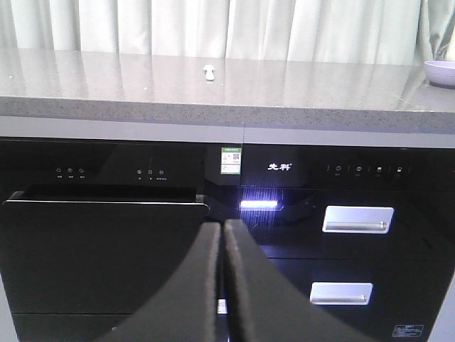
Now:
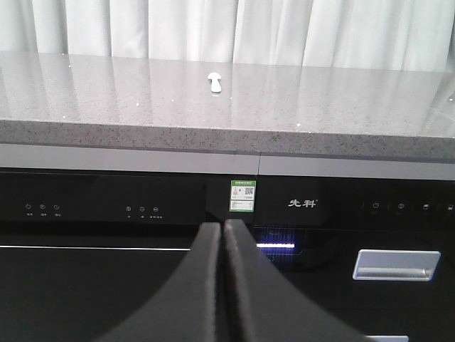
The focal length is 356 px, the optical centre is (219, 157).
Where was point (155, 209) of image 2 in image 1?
[161, 172]
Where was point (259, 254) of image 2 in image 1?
on the gripper
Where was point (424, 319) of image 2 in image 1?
[386, 268]
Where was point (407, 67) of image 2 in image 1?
[379, 60]
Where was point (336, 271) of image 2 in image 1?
[309, 225]
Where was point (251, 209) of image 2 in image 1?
[238, 172]
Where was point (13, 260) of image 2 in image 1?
[45, 215]
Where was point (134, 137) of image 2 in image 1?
[144, 112]
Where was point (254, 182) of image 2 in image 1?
[240, 149]
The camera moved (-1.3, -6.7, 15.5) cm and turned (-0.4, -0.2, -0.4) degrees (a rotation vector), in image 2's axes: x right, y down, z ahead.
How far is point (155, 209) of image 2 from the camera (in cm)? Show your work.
Match in image 1: (161, 172)
Lens distortion: small
Corrected for the turn = (161, 172) rotated by (0.4, 0.2, 0.4) degrees = (162, 169)
Disparity in y = 169 - 209 = -40 px
Pixels from centre = 169 - 157 = 12 px
Depth = (focal length · move down - pixels from centre · move ahead) / disparity = (356 · (-6.7) - 12 · 15.5) / (-40) = (-2385.2 - 186) / (-40) = -2571.2 / (-40) = 64.3 cm
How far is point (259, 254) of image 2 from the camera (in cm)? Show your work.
Match in image 1: it moves with the camera, so can't triangulate
Estimated depth ≈ 9.7 cm
